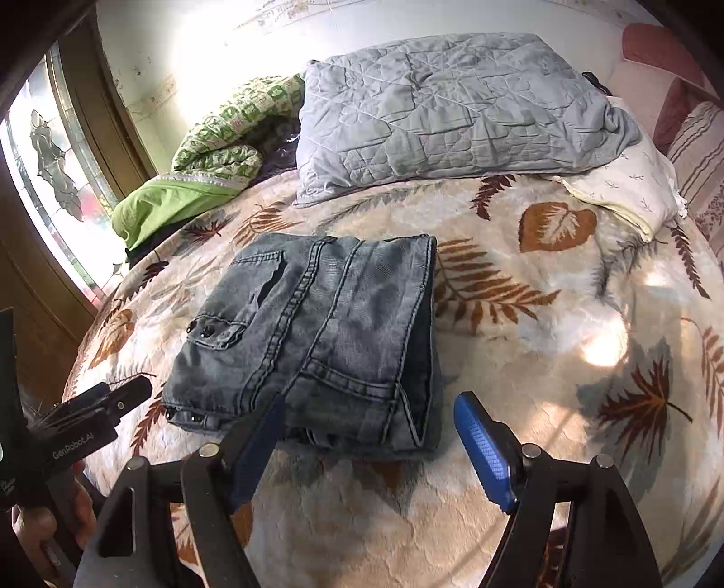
How far into the scene is pixel <186, 444>, counting from the camera (metres)? Digits only. -> 0.203
How far into the scene is pixel <593, 412>, counting from the camera (metres)? Digits only. -> 0.141
How far into the scene is pixel <434, 186>, counting from the camera (metres)? Digits only. -> 0.394
How far into the scene is pixel <233, 196>, counting from the camera (metres)? Digits only. -> 0.542
How far into the scene is pixel <411, 539>, counting from the camera (metres)? Digits only. -> 0.130
How far into the scene is pixel <263, 140>, counting from the camera (metres)? Digits only. -> 0.600
distance from pixel <233, 196> to pixel <457, 240> (metres)? Digits only. -> 0.513
